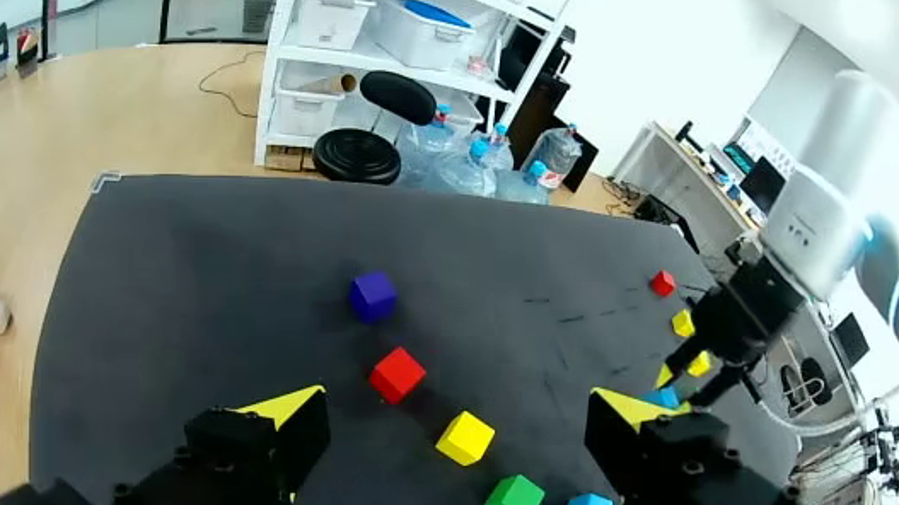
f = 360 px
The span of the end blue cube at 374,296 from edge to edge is 3.9 centimeters.
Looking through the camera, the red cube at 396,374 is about 26.1 centimeters away.
